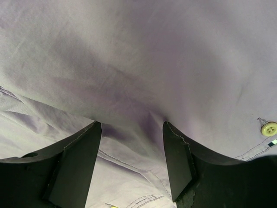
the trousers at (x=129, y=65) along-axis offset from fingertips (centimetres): 2.7
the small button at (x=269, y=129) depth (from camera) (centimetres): 15.9
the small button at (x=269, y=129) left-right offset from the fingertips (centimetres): right 13.1
